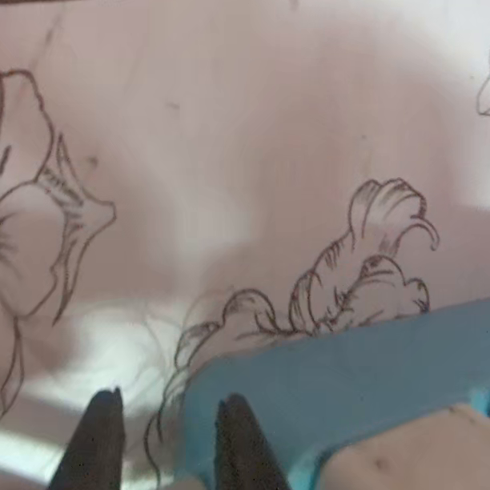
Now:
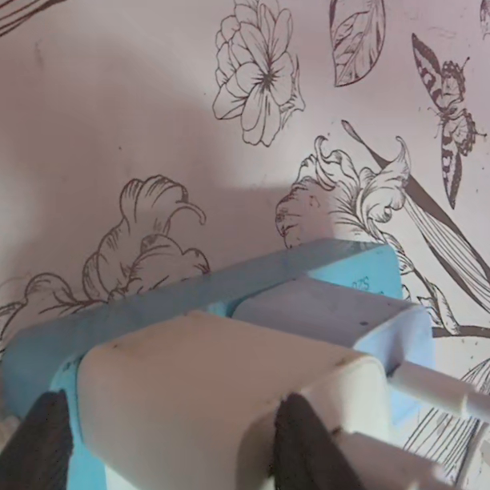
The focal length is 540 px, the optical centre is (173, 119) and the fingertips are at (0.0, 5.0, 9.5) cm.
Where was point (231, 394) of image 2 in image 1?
out of view
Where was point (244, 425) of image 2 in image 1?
out of view
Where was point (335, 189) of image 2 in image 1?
out of view
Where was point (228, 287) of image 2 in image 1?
[481, 359]
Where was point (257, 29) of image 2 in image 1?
out of view
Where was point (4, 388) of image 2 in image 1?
[181, 428]
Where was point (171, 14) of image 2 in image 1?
out of view
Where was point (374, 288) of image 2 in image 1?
out of view
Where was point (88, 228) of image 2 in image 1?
[308, 238]
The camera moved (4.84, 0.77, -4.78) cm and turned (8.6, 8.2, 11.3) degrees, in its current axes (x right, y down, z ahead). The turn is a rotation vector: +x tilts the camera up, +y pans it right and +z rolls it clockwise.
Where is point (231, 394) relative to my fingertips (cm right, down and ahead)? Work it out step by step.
In image 1: out of view, so can't triangulate
Depth by eye ≈ 10.4 cm
Right of the camera ≈ 1.1 cm
Down from the camera ≈ 5.0 cm
Offset = (right, down, depth) - fingertips = (1.1, 5.0, 10.4) - (0.0, 5.0, 9.5) = (1.1, 0.0, 0.9) cm
Would closing now pinch that exact spot? maybe
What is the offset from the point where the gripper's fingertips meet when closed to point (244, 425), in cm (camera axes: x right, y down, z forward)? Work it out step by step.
In image 1: out of view, so can't triangulate
Depth by eye ≈ 9.4 cm
Right of the camera ≈ 1.3 cm
Down from the camera ≈ 5.0 cm
Offset = (right, down, depth) - fingertips = (1.3, 5.0, 9.4) - (0.0, 5.0, 9.5) = (1.3, 0.0, -0.1) cm
Would closing now pinch that exact spot? yes
